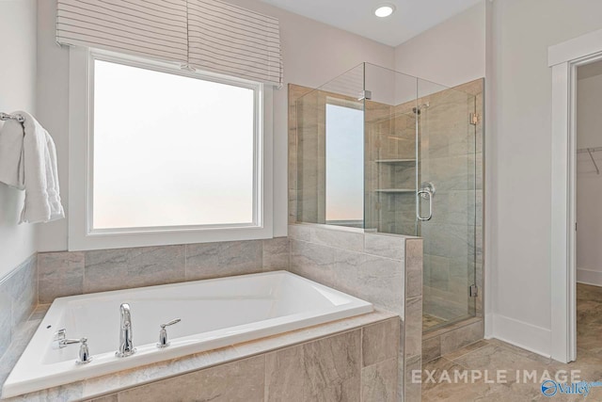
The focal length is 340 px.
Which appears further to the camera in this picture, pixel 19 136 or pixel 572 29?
pixel 572 29

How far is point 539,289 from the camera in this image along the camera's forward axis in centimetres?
246

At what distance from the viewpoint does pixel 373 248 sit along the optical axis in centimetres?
201

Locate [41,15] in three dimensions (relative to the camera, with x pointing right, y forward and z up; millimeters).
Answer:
(-1494, 1958, 1068)

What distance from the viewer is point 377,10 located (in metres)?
2.80

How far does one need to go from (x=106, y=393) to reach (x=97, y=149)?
1617mm

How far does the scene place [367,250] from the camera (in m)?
2.06

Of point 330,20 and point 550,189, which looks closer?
point 550,189

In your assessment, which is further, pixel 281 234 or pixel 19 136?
pixel 281 234

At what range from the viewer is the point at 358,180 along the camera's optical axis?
2.43 m

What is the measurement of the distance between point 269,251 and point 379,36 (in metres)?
2.27

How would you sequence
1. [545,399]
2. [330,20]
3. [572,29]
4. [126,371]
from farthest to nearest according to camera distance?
[330,20]
[572,29]
[545,399]
[126,371]

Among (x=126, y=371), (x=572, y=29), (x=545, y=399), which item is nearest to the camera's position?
(x=126, y=371)

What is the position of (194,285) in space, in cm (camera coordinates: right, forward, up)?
(-71, 227, -57)

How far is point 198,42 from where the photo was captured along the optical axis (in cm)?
235

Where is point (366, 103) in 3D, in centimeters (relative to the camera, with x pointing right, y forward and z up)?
(48, 249, 72)

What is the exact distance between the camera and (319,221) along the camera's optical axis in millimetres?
2662

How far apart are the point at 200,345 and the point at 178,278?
1086 mm

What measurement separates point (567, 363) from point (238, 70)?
3.07 m

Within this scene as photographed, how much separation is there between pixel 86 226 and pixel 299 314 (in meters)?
1.44

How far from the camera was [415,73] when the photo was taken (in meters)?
3.30

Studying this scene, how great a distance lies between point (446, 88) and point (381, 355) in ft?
7.15

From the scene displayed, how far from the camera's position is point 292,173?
9.30 ft
